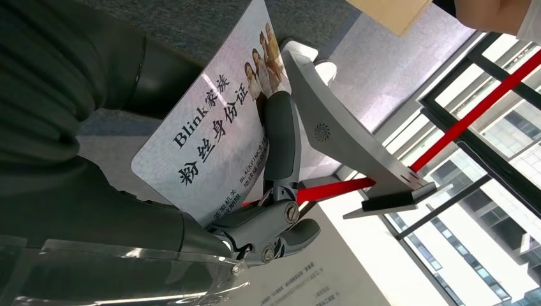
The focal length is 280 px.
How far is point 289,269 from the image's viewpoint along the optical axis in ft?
10.907

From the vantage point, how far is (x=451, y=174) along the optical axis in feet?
10.523

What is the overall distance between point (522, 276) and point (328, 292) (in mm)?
1950

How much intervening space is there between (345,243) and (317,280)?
57.0 centimetres

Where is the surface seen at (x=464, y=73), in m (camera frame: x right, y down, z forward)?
(2.170, -0.928, 3.041)

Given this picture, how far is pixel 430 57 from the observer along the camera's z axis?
2634 mm

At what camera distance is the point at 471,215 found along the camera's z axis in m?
3.050

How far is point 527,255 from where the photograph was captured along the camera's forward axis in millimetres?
2728

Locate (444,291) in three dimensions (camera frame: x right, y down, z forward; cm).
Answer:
(197.1, 152.9, 308.7)

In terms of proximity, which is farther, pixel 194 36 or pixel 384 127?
pixel 384 127

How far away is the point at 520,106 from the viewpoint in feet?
9.332

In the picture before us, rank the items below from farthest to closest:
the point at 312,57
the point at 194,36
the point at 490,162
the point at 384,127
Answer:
1. the point at 384,127
2. the point at 490,162
3. the point at 312,57
4. the point at 194,36

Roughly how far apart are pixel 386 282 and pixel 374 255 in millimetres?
304

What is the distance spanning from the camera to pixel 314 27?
150.9 cm

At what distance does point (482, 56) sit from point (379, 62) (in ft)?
5.482

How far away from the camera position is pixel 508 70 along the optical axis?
291.9cm

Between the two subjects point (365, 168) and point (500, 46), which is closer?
point (365, 168)
